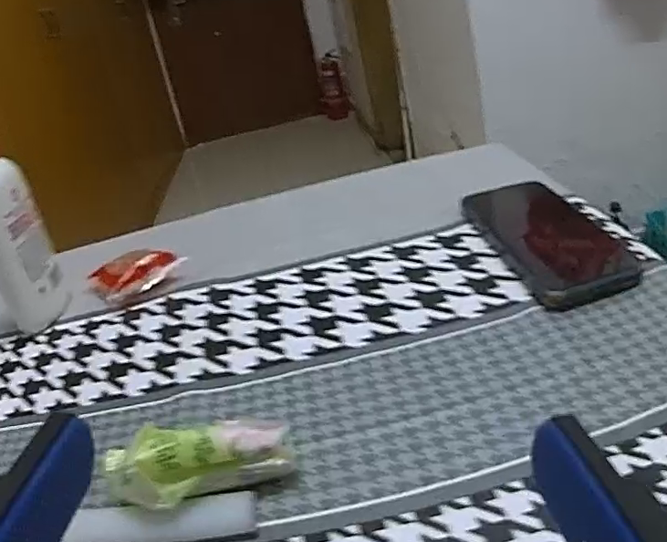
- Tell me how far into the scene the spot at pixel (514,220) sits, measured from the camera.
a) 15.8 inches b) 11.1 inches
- a
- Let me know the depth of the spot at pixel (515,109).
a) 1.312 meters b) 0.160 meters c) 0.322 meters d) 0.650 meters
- a
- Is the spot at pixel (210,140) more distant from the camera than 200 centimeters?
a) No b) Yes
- b
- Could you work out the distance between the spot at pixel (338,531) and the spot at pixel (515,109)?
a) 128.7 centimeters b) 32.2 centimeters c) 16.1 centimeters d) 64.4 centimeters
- a
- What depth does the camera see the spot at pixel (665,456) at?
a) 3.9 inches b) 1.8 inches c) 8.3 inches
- c
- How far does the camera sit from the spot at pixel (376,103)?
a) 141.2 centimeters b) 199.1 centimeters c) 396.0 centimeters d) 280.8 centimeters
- d
